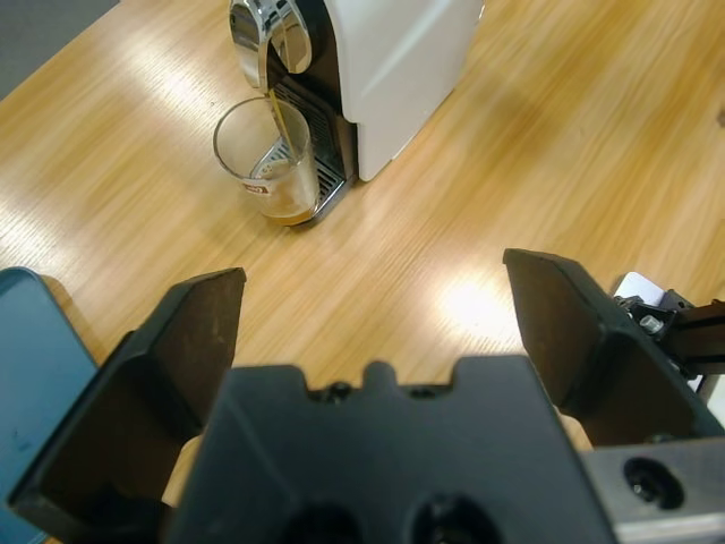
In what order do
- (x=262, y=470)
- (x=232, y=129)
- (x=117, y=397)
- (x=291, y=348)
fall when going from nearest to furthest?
(x=262, y=470)
(x=117, y=397)
(x=232, y=129)
(x=291, y=348)

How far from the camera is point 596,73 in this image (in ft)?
1.34

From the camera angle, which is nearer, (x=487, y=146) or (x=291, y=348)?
(x=291, y=348)

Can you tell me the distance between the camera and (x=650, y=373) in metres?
0.07

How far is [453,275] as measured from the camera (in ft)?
1.13

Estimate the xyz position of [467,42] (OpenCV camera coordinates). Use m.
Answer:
(0.098, -0.255, 0.339)

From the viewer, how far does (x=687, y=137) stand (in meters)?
0.39

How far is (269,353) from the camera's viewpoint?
12.69 inches

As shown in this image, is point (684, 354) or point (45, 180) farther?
point (45, 180)

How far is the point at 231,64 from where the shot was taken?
0.40m

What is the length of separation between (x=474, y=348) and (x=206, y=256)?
0.931 ft

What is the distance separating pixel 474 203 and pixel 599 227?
5.41 inches

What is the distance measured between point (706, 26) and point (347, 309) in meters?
0.64

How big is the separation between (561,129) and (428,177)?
17.0cm

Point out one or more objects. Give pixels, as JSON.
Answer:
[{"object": "small clear glass tumbler", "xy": [269, 162]}]

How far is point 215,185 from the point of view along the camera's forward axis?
36.1 centimetres

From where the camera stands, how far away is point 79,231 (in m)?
0.34

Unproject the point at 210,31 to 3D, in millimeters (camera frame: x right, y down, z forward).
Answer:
(-197, -322, 407)
